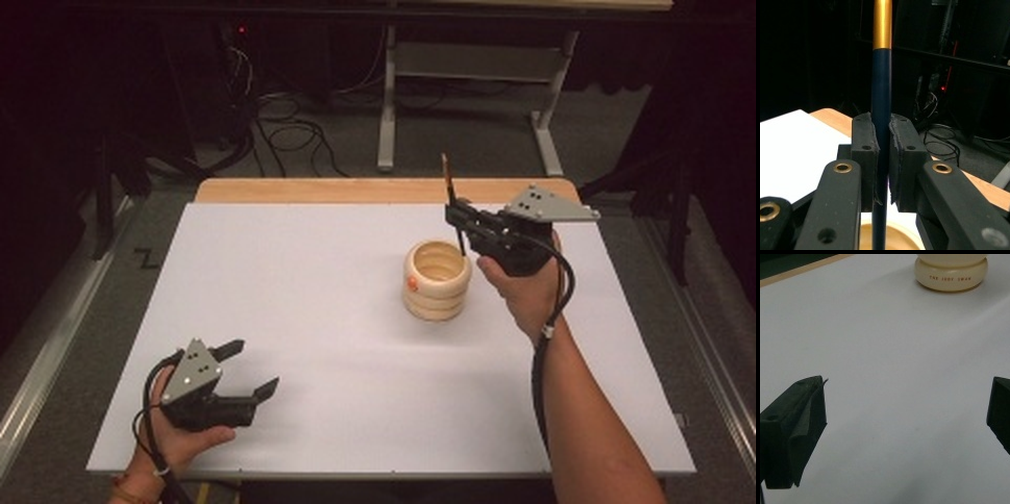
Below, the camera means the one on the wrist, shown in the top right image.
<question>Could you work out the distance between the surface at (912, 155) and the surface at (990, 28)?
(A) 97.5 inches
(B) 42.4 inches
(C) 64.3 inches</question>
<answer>(C)</answer>
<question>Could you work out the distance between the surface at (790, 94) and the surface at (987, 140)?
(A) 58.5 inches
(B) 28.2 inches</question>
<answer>(A)</answer>
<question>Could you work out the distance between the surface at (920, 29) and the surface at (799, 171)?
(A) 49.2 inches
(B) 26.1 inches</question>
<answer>(A)</answer>
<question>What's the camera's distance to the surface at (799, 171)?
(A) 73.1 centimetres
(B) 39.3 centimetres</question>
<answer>(B)</answer>
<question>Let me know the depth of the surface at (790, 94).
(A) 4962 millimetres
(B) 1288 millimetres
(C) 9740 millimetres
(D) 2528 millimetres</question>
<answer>(B)</answer>
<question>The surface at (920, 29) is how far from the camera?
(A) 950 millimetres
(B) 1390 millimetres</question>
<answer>(B)</answer>
